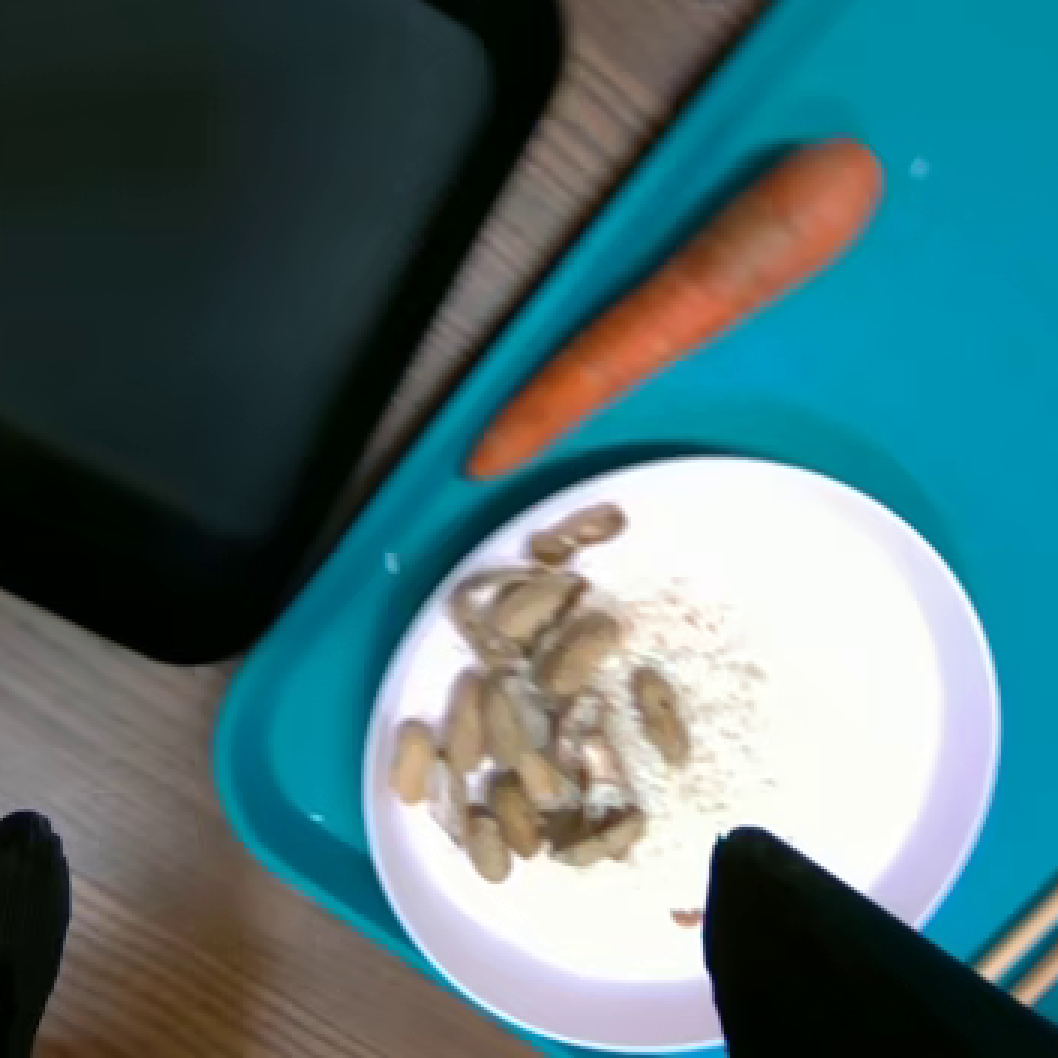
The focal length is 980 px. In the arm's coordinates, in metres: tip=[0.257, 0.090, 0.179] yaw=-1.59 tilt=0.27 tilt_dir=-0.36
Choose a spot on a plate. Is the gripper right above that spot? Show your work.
Plate: pixel (785, 593)
Where the gripper would land: (328, 510)
Offset right in the image ≈ 0.133 m
Offset up in the image ≈ -0.025 m
Image right, in the arm's axes = (cos(yaw), sin(yaw)) = (cos(-1.59), sin(-1.59)) = (-0.019, -1.000)
Image up, in the arm's axes = (-sin(yaw), cos(yaw)) = (1.000, -0.019)
Move = offset right × image right + offset up × image up = 0.133 × (-0.019, -1.000) + (-0.025) × (1.000, -0.019) = (-0.028, -0.133) m
Target = tip + move = (0.257, 0.090) + (-0.028, -0.133) = (0.229, -0.043) m
Length of the move = √((-0.028)² + (-0.133)²) = 0.136 m
Lined up (within 0.02 m)? 0.136 ≥ 0.02, so no
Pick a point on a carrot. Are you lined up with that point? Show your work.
Carrot: pixel (791, 220)
Where the gripper would land: (328, 510)
Offset right in the image ≈ 0.115 m
Offset up in the image ≈ 0.077 m
Image right, in the arm's axes = (cos(yaw), sin(yaw)) = (cos(-1.59), sin(-1.59)) = (-0.019, -1.000)
Image up, in the arm's axes = (-sin(yaw), cos(yaw)) = (1.000, -0.019)
Move = offset right × image right + offset up × image up = 0.115 × (-0.019, -1.000) + 0.077 × (1.000, -0.019) = (0.075, -0.116) m
Target = tip + move = (0.257, 0.090) + (0.075, -0.116) = (0.332, -0.026) m
Length of the move = √(0.075² + (-0.116)²) = 0.138 m
Lined up (within 0.02 m)? 0.138 ≥ 0.02, so no
